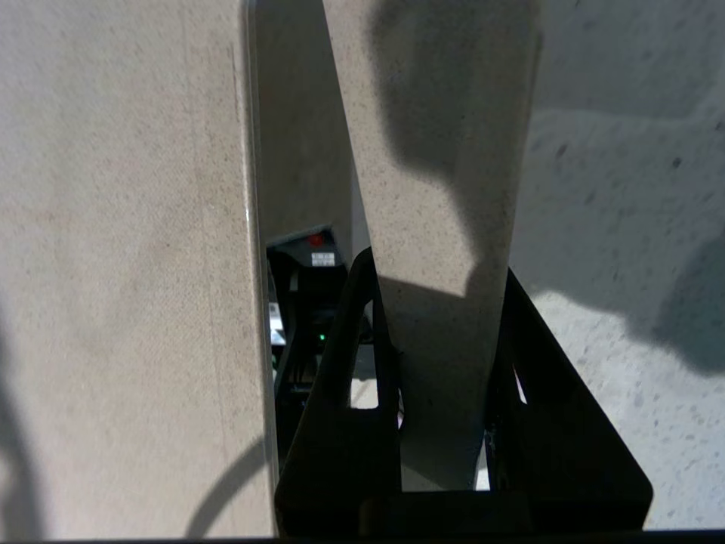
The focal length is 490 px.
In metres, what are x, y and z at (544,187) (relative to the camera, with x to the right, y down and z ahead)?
(0.065, -0.030, 0.169)

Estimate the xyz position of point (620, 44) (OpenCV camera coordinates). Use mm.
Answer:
(81, -71, 147)

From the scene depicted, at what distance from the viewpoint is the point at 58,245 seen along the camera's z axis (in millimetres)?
182

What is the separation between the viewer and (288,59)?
0.523 feet

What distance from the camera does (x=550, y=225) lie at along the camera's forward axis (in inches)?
6.89

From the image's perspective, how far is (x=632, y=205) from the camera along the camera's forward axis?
0.167 metres

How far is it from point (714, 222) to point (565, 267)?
0.053 m

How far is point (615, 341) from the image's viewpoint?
19.1 cm

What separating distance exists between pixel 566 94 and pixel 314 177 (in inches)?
3.51

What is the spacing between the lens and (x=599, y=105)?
15.5 cm

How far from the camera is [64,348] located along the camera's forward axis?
0.650 ft

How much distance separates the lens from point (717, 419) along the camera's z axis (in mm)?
200

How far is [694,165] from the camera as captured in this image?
0.158m

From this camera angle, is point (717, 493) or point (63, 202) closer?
point (63, 202)

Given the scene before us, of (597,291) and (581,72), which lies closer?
(581,72)

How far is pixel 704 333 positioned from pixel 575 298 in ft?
0.177

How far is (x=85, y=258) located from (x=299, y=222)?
0.265 ft

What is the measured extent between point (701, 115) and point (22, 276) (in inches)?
9.94

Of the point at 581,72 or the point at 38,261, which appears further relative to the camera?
the point at 38,261

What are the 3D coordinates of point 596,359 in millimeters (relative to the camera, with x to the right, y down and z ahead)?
(98, 36, 196)
